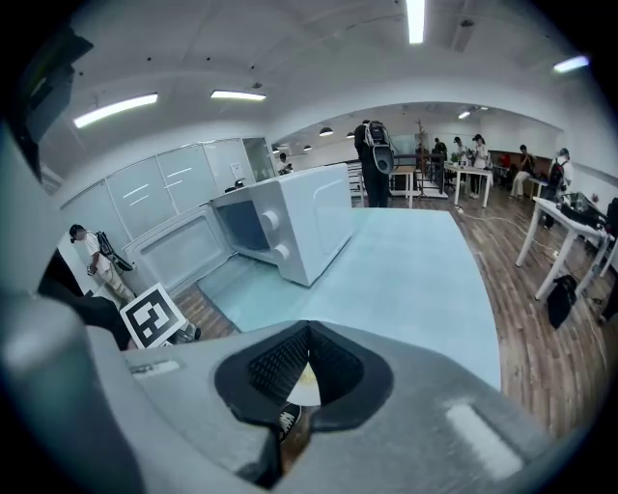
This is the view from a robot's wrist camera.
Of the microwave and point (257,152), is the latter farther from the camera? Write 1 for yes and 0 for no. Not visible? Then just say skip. 1
